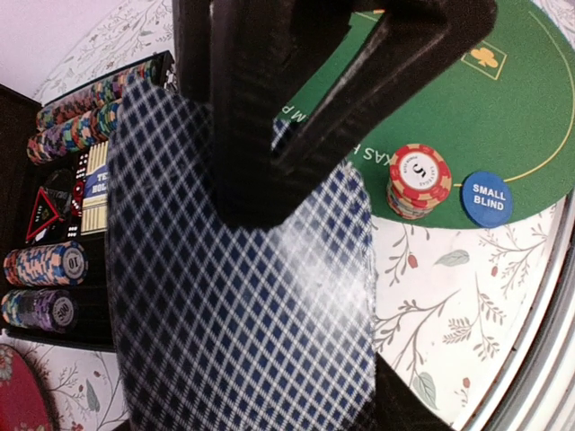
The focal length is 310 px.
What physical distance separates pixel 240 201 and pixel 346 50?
282 mm

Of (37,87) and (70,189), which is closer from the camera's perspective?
(70,189)

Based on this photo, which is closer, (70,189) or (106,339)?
(106,339)

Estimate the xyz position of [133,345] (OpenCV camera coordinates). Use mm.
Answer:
(-28, 25, 48)

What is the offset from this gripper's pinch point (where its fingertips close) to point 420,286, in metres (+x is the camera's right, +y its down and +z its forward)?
(0.098, 0.003, 0.110)

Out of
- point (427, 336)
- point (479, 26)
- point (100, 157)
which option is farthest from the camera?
point (100, 157)

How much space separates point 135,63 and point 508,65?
40.9 centimetres

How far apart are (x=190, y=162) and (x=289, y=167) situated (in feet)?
0.07

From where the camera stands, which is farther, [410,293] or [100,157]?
[100,157]

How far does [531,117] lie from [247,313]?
322 millimetres

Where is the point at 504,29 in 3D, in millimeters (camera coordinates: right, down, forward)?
(273, -227, 266)

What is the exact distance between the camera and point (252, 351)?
5.9 centimetres

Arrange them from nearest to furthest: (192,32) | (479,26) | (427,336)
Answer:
1. (479,26)
2. (192,32)
3. (427,336)

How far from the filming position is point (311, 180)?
0.07 m

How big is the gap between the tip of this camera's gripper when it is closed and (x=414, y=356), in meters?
0.14

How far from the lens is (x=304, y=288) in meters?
0.07

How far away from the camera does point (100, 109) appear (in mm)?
257

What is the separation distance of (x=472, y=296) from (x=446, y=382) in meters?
0.07

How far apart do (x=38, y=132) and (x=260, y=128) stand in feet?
1.27

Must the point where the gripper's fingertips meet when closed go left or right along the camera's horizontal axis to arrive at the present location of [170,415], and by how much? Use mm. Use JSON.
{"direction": "left", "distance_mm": 23}

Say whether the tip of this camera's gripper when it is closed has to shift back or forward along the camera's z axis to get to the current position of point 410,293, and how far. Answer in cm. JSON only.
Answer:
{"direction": "forward", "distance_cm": 11.0}

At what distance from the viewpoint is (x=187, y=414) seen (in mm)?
50

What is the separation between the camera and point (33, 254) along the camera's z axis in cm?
21.9

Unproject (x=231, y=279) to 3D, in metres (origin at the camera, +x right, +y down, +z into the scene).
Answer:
(-0.011, 0.014, 0.062)

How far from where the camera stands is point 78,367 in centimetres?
22.3

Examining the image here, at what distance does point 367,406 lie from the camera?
6.7 cm

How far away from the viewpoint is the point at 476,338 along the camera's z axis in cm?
18.3
